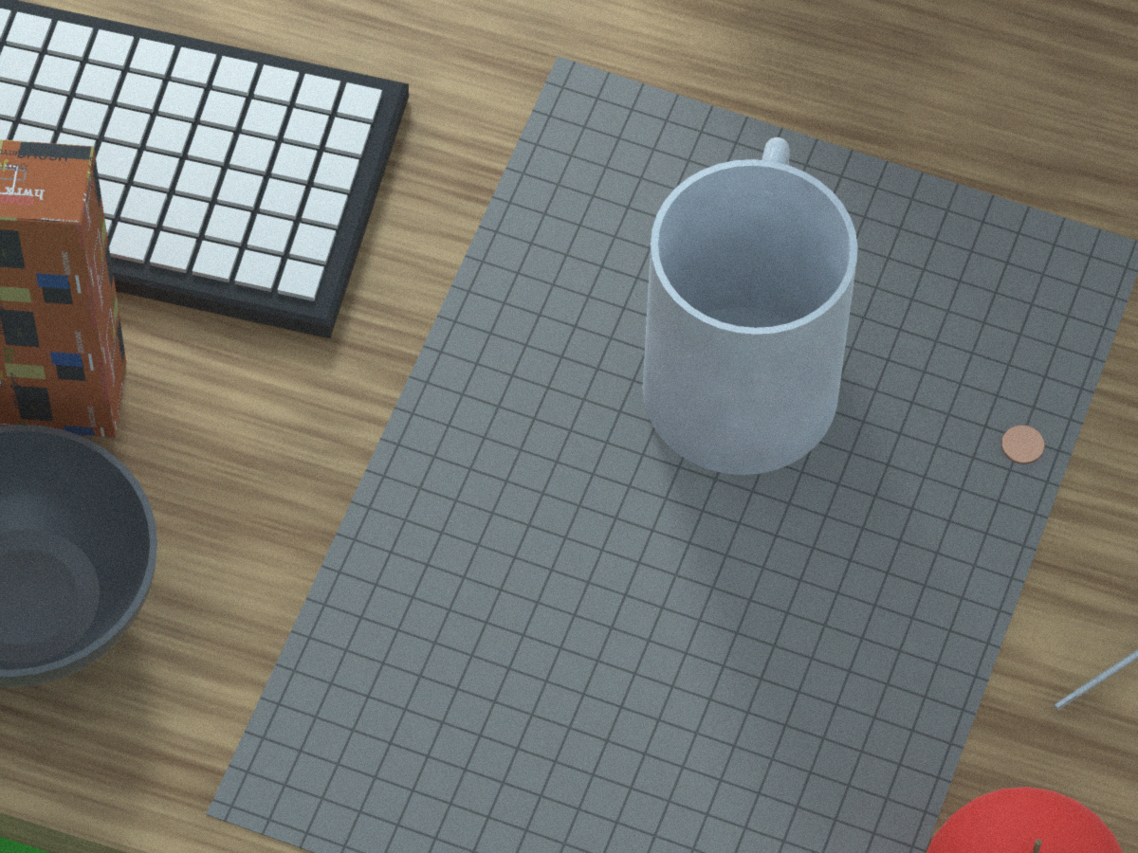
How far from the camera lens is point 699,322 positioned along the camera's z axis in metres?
1.690

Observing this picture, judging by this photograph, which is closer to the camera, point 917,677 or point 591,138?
point 917,677

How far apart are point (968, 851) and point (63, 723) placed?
1.233 ft

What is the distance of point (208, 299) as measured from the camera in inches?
71.27

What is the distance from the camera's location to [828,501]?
1.778 metres

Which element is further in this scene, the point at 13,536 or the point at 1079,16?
the point at 1079,16

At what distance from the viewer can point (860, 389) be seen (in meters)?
1.805

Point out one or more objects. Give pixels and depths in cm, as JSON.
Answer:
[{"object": "mug", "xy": [753, 277], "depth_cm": 179.8}]

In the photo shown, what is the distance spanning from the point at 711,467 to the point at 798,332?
112 millimetres

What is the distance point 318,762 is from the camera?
5.623ft

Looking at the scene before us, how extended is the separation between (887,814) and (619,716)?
11.6 cm

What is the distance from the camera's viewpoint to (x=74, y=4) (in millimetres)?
1902

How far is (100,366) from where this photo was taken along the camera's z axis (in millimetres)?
1738

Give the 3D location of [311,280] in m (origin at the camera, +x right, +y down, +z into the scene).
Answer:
(-0.110, -0.063, 1.810)

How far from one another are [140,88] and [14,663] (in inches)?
11.05

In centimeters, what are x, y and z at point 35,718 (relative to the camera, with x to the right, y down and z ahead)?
(-21.8, 11.9, 172.3)

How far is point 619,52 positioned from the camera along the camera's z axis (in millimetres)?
1892
